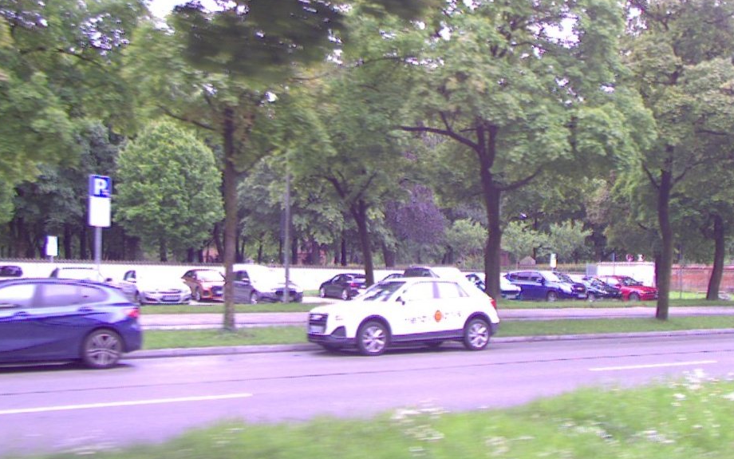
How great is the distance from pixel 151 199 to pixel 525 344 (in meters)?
35.1

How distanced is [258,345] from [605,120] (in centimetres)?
936

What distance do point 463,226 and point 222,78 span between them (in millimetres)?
56349

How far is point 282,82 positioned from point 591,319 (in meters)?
20.2

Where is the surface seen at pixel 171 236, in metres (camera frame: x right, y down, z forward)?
(-11.95, 0.45, 47.77)

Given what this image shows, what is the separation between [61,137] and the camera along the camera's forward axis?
19492mm

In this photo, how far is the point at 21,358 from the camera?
12066mm

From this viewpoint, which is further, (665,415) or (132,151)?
(132,151)

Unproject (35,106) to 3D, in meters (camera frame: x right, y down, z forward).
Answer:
(-8.67, -3.07, 20.56)

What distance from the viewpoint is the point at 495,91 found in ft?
60.5

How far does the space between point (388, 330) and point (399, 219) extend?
44135 mm

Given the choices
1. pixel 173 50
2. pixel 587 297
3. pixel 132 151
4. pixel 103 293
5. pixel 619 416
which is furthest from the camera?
pixel 132 151

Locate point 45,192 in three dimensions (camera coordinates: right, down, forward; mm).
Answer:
(-22603, -2472, 54996)

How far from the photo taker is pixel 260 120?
17.1m

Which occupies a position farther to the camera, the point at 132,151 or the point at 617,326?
the point at 132,151

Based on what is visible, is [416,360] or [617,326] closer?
[416,360]

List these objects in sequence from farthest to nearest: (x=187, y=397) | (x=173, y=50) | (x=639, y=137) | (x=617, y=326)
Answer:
(x=617, y=326)
(x=639, y=137)
(x=187, y=397)
(x=173, y=50)

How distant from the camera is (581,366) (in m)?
12.4

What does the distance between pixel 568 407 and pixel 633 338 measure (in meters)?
12.5

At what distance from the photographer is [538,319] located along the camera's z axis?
2299 centimetres

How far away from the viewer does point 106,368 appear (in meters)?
12.7

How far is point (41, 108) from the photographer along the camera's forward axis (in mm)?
19614

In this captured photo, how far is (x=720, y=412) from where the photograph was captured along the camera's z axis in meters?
6.59
